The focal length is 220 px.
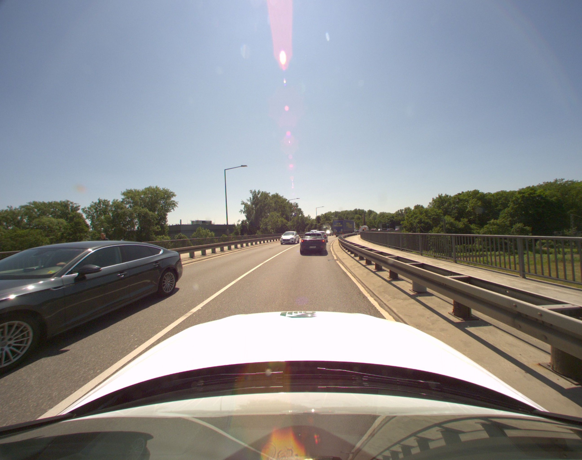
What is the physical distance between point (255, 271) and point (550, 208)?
112 metres

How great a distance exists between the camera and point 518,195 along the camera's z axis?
78.6 m

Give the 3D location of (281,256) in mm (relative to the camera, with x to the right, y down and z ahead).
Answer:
(-803, 1648, 13296)

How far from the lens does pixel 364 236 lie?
24813 mm

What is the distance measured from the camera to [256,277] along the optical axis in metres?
7.20

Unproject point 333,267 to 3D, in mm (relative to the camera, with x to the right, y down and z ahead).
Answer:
(1565, 1550, 8768)

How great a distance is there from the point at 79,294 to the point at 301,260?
8.53 meters

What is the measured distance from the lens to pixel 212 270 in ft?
28.1

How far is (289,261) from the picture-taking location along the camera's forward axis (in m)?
11.1

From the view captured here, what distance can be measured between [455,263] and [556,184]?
11457 cm

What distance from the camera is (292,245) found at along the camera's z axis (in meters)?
22.1

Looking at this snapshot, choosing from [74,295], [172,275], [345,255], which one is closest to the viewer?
[74,295]

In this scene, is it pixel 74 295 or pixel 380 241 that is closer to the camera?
pixel 74 295

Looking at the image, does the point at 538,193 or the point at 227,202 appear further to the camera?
the point at 538,193

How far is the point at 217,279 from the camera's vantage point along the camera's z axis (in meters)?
6.98

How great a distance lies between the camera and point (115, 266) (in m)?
3.78

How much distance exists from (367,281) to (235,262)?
6945mm

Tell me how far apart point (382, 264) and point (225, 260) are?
27.3ft

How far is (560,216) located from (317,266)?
111 m

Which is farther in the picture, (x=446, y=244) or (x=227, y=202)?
(x=227, y=202)

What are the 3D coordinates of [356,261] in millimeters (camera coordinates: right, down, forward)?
(2652, 1403, 9421)

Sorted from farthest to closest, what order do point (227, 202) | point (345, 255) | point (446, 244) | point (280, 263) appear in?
1. point (227, 202)
2. point (345, 255)
3. point (280, 263)
4. point (446, 244)

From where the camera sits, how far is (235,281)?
6729 millimetres
